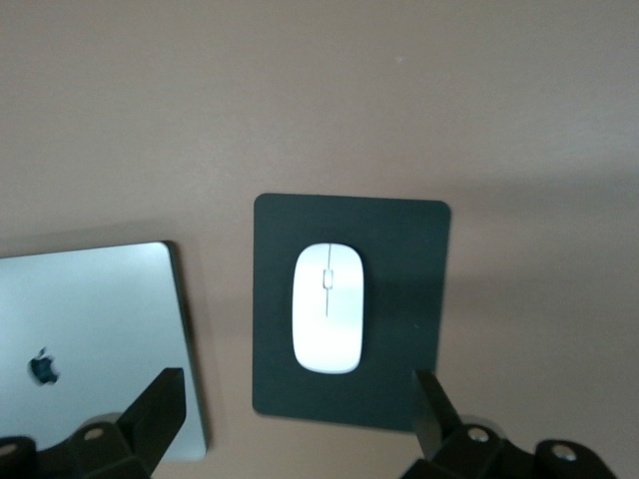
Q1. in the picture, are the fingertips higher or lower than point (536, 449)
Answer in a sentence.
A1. In the picture, the fingertips appear higher than point (536, 449).

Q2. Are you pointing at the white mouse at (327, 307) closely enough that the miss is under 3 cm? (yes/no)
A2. yes

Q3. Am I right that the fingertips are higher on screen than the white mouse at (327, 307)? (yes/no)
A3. No.

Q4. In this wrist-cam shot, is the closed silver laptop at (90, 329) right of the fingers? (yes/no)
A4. no

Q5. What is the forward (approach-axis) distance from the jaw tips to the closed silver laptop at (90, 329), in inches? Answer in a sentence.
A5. The approach-axis offset between the TCP and the closed silver laptop at (90, 329) is 7.5 in.

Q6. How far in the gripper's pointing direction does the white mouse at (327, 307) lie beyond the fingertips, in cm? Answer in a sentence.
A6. Ignoring sideways offset, the white mouse at (327, 307) is ahead of the fingertips along the approach axis by 15.3 cm.

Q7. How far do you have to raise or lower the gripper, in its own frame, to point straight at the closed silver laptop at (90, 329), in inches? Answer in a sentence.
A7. The up/down move of the end effector in its own frame that lines it up with the closed silver laptop at (90, 329) is 1.4 in down.

